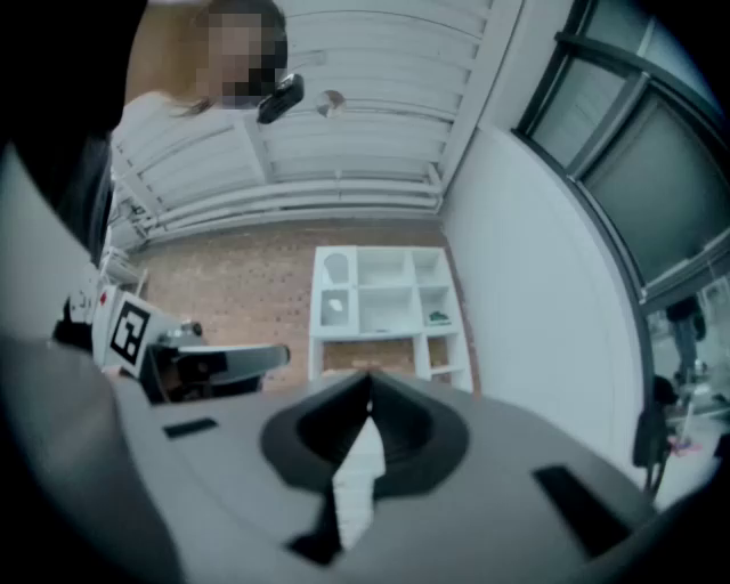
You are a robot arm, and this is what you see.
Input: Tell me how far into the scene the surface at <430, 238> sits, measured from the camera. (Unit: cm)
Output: 176 cm
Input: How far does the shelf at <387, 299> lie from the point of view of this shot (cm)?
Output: 137 cm
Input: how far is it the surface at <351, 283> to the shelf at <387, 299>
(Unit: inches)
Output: 15 in
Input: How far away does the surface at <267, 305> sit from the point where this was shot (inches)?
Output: 54 in
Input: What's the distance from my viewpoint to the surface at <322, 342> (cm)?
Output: 126 cm
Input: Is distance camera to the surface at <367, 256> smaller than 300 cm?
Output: yes
